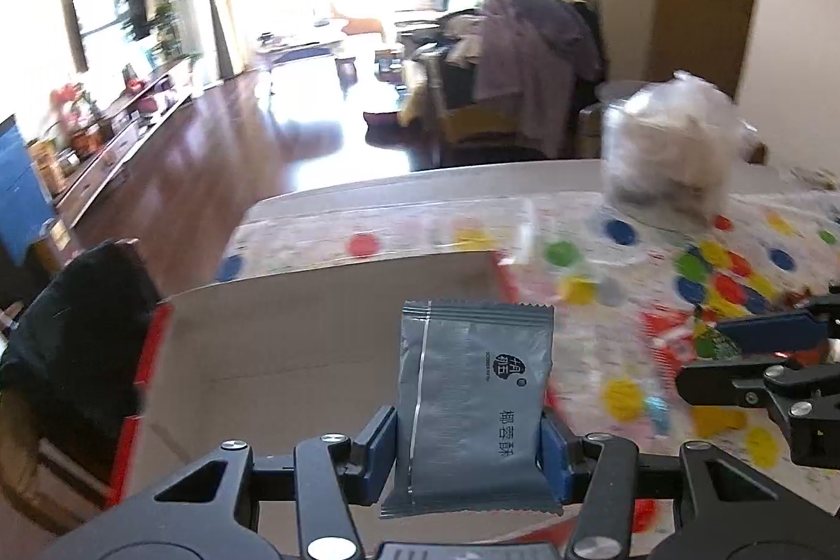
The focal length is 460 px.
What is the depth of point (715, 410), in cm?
34.6
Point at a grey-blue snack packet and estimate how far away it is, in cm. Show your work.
Location: (474, 408)
Edges: (396, 411), (543, 407)
Size in pixels = sqrt((543 - 396)**2 + (411 - 407)**2) = 147 px
Actual size ~ 5.0 cm
Distance = focal length * actual size / size in pixels = 460 * 5.0 / 147 = 15.6 cm
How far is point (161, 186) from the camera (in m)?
2.26
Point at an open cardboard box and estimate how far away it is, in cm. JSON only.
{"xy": [326, 341], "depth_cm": 38.0}
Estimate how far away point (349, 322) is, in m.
0.37
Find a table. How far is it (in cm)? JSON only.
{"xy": [743, 263], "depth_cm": 51.3}
